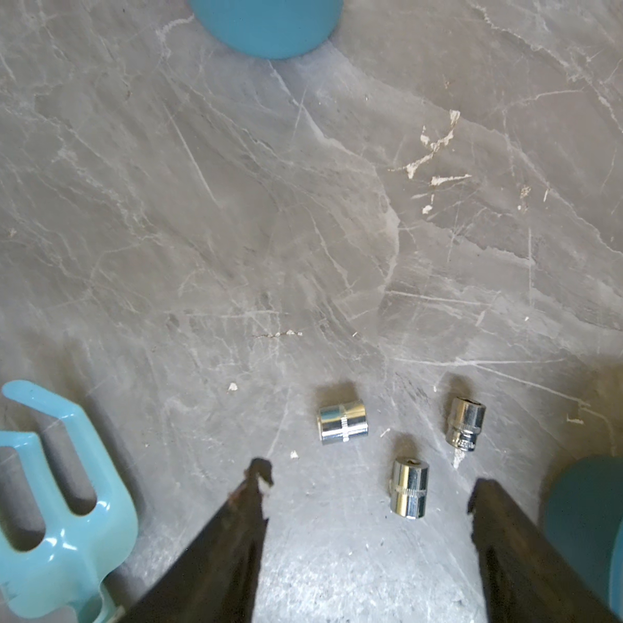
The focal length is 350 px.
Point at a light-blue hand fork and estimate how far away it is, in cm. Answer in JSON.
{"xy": [52, 576], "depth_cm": 16.5}
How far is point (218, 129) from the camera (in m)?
0.211
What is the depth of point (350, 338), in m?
0.210
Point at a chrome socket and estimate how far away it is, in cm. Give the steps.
Location: (342, 422)
Endpoints: (318, 427), (366, 418)
Apparent size = √((366 - 318)² + (427 - 418)²) = 49 px
Physical size ≈ 2.6 cm
Depth = focal length · physical size / apparent size = 350 · 2.6 / 49 = 18.6 cm
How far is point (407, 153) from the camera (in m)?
0.231
